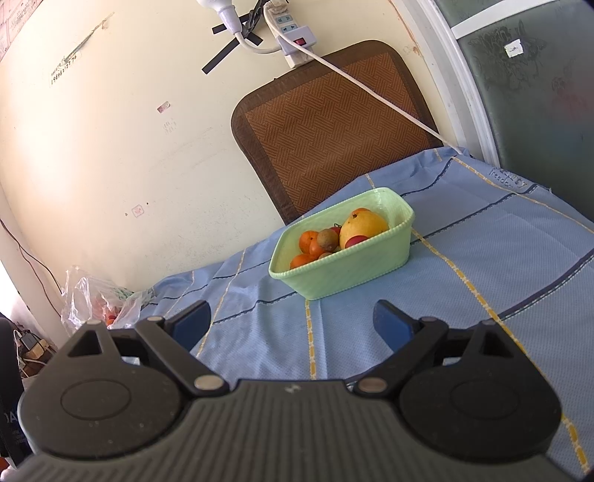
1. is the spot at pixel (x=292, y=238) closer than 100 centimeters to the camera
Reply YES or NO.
YES.
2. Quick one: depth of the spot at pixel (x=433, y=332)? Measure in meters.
Roughly 0.076 meters from the viewpoint.
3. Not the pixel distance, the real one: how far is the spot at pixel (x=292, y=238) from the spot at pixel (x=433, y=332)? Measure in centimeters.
Around 35.2 centimeters.
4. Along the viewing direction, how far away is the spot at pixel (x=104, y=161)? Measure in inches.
About 22.2 inches.
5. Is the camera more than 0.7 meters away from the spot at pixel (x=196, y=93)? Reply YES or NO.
NO.
